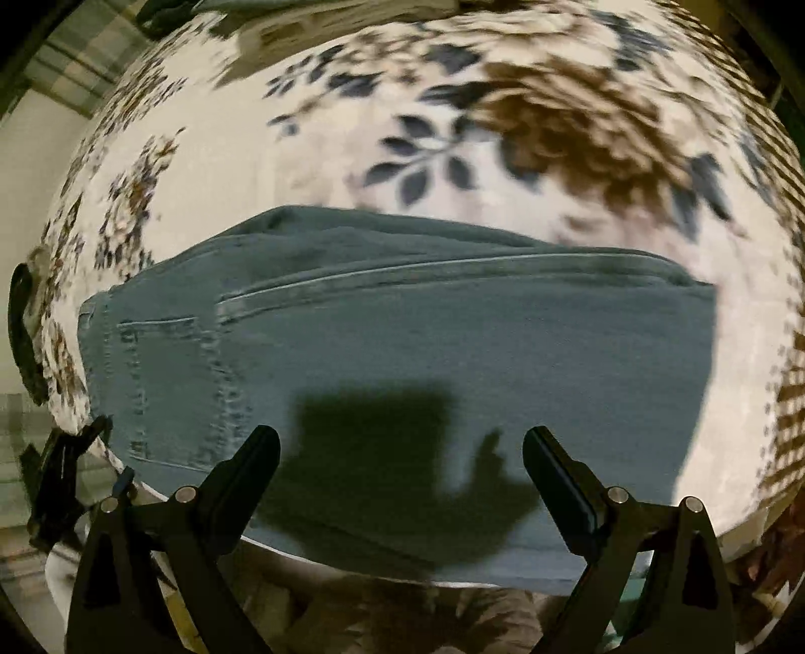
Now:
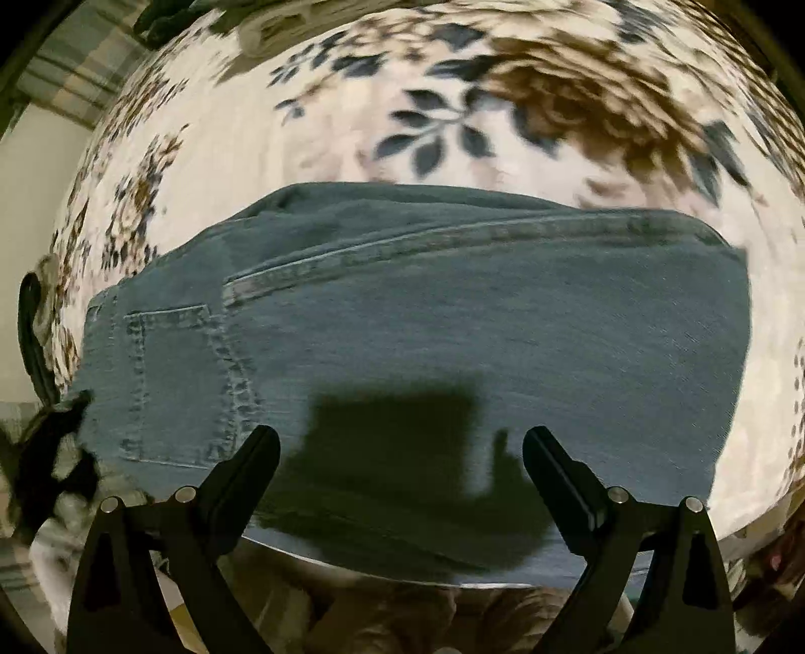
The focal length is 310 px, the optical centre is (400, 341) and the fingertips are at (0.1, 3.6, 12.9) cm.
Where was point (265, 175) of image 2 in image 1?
[258, 192]
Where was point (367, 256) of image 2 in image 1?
[352, 284]
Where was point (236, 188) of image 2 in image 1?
[229, 202]
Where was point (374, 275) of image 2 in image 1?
[358, 302]
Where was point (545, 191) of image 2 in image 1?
[524, 225]
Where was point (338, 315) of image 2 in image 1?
[324, 335]
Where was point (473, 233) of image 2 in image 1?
[449, 268]
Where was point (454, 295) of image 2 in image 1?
[429, 323]
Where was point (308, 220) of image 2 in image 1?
[297, 244]
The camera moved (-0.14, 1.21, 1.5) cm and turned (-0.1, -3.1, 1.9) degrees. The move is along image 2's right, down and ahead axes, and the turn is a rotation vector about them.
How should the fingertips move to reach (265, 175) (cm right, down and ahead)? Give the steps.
Match in image 1: (258, 192)
Lens distortion: too large to triangulate
Depth by eye ≈ 18.7 cm
Right of the camera ≈ -9.8 cm
Down from the camera ≈ -12.1 cm
From the fingertips = (right, down, depth) - fingertips = (-9.8, -12.1, 18.7) - (0.1, 3.6, 12.9) = (-9.9, -15.7, 5.8) cm
Between the fingers? no
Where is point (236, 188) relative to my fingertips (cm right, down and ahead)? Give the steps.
Match in image 1: (229, 202)
Lens distortion: too large to triangulate
Depth by eye ≈ 19.6 cm
Right of the camera ≈ -12.9 cm
Down from the camera ≈ -12.0 cm
From the fingertips = (right, down, depth) - fingertips = (-12.9, -12.0, 19.6) - (0.1, 3.6, 12.9) = (-13.0, -15.6, 6.7) cm
Between the fingers? no
